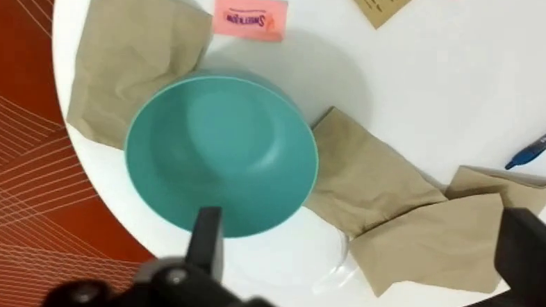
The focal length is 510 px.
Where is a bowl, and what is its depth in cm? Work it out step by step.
Location: (220, 148)
Edge pixels: (147, 204), (296, 108)
Apparent size = √((296 - 147)² + (204 - 108)²) = 177 px
Real size ≈ 16.5 cm
Depth = focal length · real size / apparent size = 510 · 16.5 / 177 = 47.5 cm
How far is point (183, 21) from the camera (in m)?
0.436
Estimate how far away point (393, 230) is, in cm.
54.0
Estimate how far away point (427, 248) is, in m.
0.552
